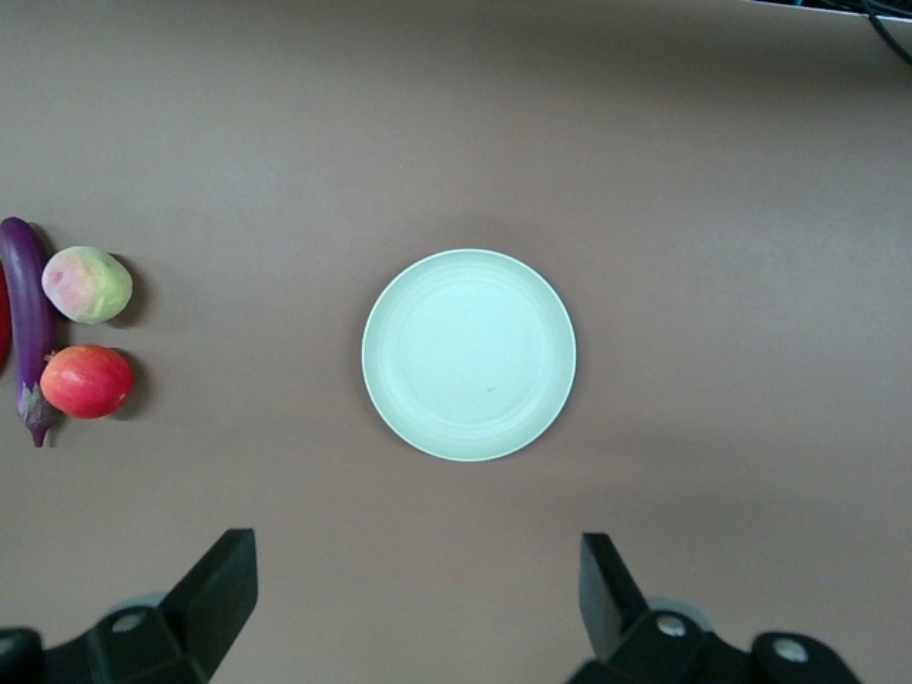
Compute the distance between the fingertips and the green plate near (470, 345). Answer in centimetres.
43.6
